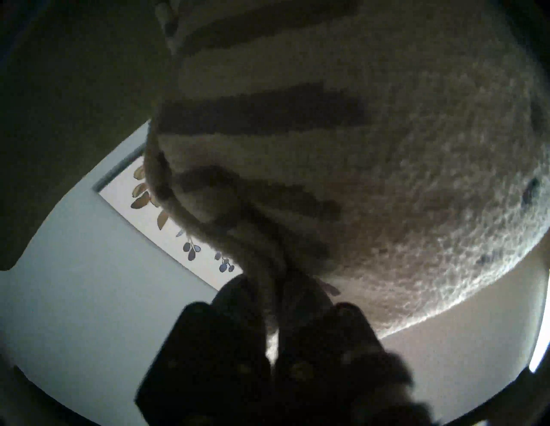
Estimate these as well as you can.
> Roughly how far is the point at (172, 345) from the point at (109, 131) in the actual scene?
Around 50.2 cm
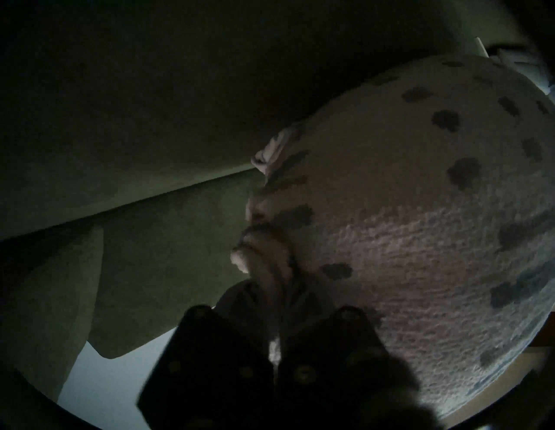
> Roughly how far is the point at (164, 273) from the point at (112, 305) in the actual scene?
Around 15.7 cm
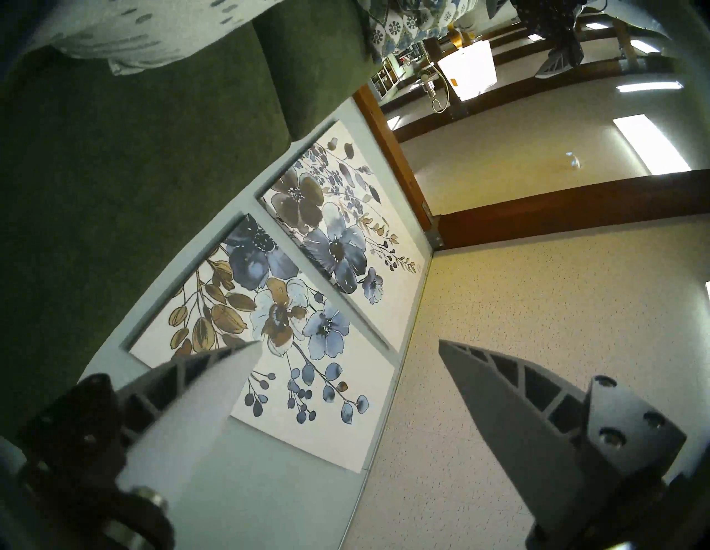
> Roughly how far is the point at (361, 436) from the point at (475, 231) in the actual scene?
Around 174.0 cm
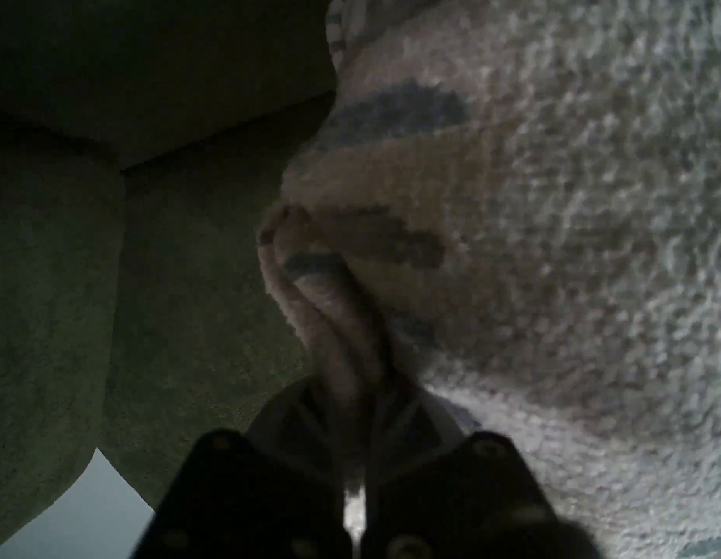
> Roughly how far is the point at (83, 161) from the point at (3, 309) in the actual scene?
Around 12.1 cm
